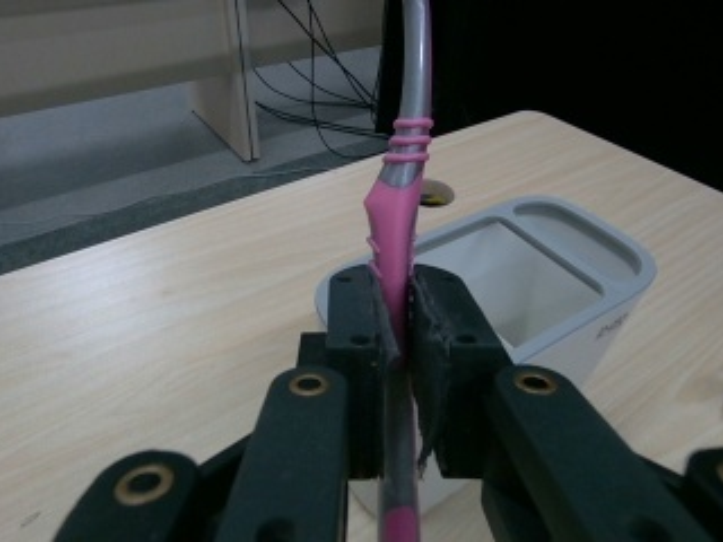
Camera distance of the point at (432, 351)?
Depth: 8 centimeters.
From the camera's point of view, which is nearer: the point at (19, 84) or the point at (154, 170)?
The point at (19, 84) is nearer the lens.
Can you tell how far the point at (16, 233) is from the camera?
That's 142 centimeters.
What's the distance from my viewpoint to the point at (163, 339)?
Approximately 32 centimeters.
